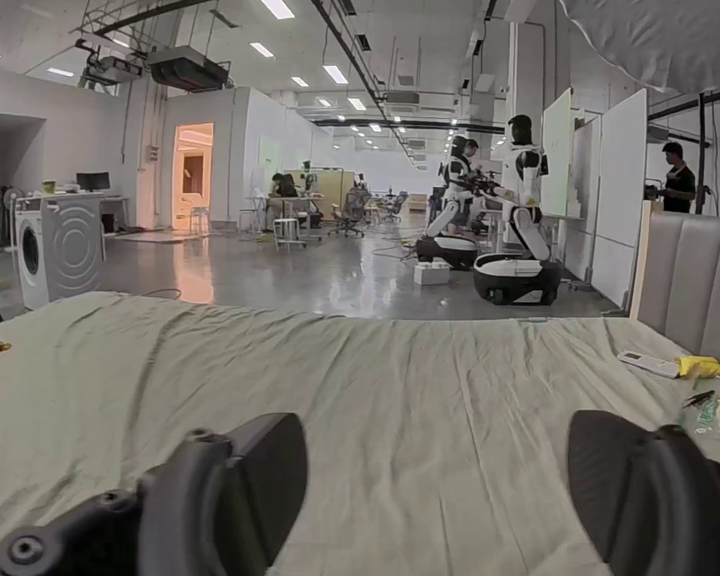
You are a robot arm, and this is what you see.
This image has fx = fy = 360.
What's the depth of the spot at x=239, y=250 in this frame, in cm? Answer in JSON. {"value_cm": 538}
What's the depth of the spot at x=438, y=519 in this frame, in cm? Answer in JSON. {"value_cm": 35}
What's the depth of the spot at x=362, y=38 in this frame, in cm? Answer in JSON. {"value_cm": 663}
